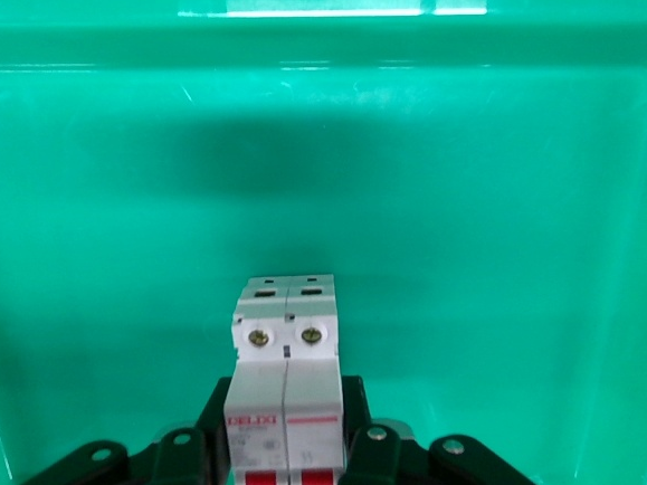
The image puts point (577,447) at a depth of 0.214 meters.
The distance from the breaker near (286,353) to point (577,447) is 0.166 meters.
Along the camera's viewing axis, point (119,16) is 0.138 meters out.
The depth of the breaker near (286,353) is 0.150 meters.
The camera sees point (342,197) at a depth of 0.176 meters.
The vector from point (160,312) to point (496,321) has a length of 0.150 meters.
